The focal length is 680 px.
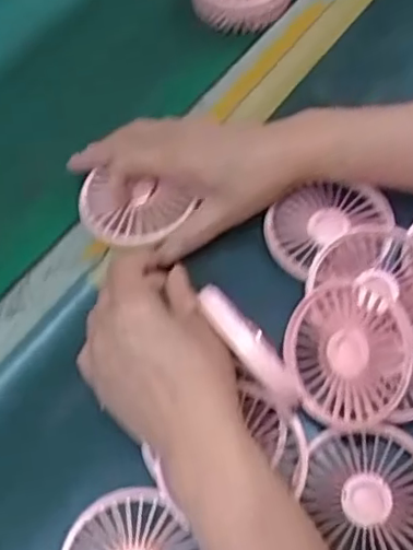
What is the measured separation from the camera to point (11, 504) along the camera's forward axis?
0.42m

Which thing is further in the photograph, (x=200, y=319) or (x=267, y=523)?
(x=200, y=319)

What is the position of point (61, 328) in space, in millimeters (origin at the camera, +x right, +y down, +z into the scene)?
(-94, 35, 447)

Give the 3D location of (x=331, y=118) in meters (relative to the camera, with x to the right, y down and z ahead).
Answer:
(0.087, -0.109, 0.471)

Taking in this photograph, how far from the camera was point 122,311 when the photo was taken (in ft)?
1.28

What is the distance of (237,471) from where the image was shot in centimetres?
38.0

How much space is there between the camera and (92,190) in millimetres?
502

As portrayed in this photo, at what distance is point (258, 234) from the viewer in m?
0.49

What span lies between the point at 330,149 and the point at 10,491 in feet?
1.00

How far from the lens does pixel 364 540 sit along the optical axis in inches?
15.65

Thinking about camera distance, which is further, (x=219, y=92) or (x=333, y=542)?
(x=219, y=92)

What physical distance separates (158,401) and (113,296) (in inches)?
2.64

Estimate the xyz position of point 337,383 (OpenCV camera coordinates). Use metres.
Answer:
(0.082, 0.068, 0.425)

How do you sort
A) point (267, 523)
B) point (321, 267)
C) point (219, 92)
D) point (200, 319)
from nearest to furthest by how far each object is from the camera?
1. point (267, 523)
2. point (200, 319)
3. point (321, 267)
4. point (219, 92)

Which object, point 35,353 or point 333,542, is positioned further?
point 35,353

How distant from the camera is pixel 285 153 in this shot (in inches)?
18.25

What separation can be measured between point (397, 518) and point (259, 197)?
222mm

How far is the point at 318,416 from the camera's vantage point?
427 millimetres

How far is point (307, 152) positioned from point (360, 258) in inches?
3.24

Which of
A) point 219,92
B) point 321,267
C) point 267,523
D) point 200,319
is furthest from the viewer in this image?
point 219,92

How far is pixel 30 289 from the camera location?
48.2 cm

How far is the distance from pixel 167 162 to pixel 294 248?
0.353 feet

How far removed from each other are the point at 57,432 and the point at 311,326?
6.97 inches
